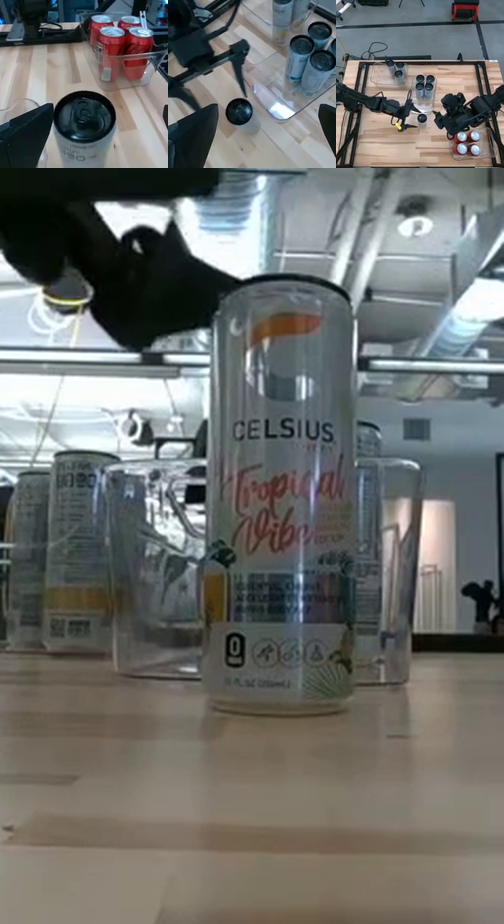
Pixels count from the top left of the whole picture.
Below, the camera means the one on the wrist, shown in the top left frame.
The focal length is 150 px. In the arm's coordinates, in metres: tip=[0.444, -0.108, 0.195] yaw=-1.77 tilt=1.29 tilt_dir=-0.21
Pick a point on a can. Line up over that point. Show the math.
Can: at (84, 123)
Where the gripper would land: (107, 132)
Error right in the picture ≈ -0.019 m
Error up in the picture ≈ 0.005 m
Picture right, in the arm's axes = (cos(yaw), sin(yaw)) = (cos(-1.77), sin(-1.77)) = (-0.198, -0.980)
Picture up, in the arm's axes = (-sin(yaw), cos(yaw)) = (0.980, -0.198)
Move = error right × picture right + error up × picture up = -0.019 × (-0.198, -0.980) + 0.005 × (0.980, -0.198) = (0.009, 0.018) m
Goal = tip + move = (0.444, -0.108) + (0.009, 0.018) = (0.453, -0.090) m
Distance to move = √(0.009² + 0.018²) = 0.02012 m
Lined up before moving (within 0.02 m)? 0.02012 ≥ 0.02, so no
